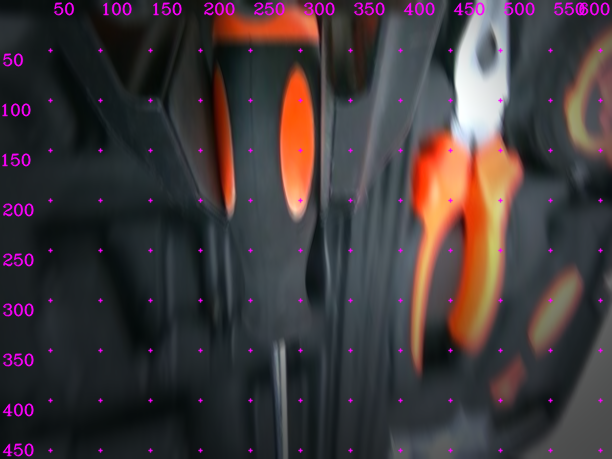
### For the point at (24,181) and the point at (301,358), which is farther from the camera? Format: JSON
{"estimate": "point at (301,358)"}

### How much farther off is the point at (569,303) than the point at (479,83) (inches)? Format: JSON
{"estimate_in": 2}

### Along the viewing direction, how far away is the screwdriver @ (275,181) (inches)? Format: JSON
{"estimate_in": 3}

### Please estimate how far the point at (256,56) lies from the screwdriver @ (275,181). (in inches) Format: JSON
{"estimate_in": 1}

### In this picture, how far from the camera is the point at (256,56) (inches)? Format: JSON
{"estimate_in": 3}

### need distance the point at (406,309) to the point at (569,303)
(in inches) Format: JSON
{"estimate_in": 4}

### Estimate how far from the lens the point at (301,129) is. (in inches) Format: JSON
{"estimate_in": 3}

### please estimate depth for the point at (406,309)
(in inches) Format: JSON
{"estimate_in": 5}

